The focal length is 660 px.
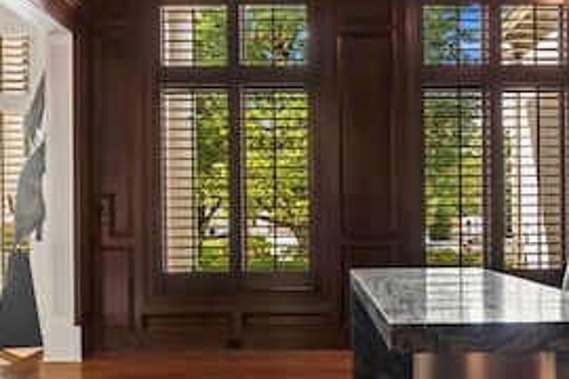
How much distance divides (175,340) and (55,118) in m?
1.77

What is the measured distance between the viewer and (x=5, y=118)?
5753mm

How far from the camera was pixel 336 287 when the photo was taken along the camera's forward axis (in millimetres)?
4809

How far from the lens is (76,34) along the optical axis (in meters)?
4.83

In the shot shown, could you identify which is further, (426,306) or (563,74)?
(563,74)

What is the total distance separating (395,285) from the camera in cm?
261

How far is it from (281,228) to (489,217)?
1.53 m

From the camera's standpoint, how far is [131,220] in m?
4.92

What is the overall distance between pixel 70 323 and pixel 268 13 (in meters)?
2.62

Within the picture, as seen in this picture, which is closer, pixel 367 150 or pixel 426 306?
pixel 426 306

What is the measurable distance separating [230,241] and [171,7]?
1.77 meters

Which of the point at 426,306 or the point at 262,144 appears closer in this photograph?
the point at 426,306

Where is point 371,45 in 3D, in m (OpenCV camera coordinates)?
(0.65, -1.05, 4.84)

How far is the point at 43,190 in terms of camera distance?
17.8 feet

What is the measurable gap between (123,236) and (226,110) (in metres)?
1.19

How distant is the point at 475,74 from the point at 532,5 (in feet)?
2.23

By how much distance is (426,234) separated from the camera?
4756 millimetres

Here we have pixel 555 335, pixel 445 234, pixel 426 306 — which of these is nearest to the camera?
pixel 555 335

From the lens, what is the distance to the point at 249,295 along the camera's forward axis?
4.87 meters

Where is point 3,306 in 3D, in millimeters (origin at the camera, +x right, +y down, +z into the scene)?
(-2176, 917, 5360)

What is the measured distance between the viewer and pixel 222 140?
4.92m

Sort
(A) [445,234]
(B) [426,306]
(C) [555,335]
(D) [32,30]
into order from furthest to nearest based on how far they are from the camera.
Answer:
1. (D) [32,30]
2. (A) [445,234]
3. (B) [426,306]
4. (C) [555,335]

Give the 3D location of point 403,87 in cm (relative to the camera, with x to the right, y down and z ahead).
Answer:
(88, -74, 481)
